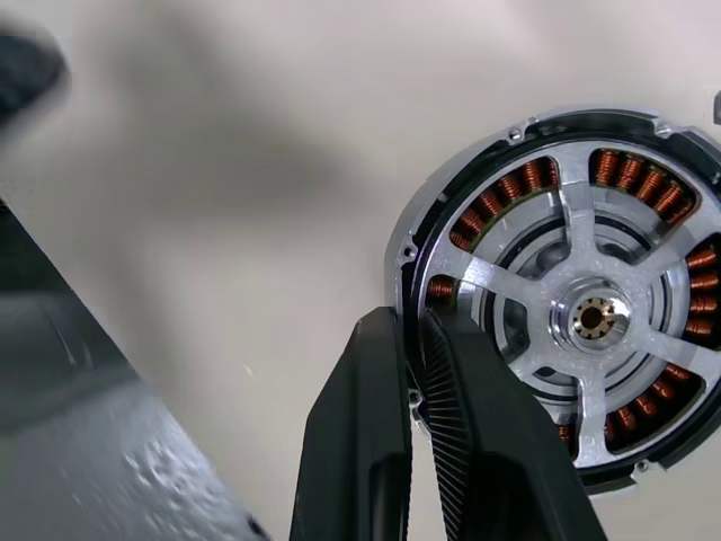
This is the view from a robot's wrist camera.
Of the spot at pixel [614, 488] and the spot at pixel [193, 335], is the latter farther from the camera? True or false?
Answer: true
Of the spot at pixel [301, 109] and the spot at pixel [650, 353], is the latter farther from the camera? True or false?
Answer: false
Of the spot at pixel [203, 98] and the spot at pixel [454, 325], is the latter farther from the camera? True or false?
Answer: false
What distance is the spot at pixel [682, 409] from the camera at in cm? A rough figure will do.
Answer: 9 cm
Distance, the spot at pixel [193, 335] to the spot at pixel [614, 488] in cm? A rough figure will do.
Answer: 13 cm
